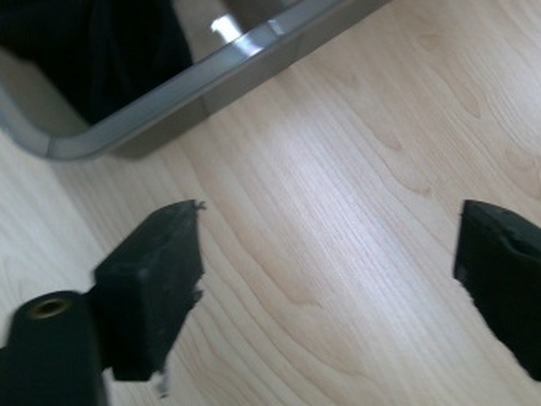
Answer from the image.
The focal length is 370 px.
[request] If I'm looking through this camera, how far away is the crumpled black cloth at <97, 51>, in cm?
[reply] Its depth is about 20.9 centimetres.
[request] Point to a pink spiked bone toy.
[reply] I don't see a pink spiked bone toy.
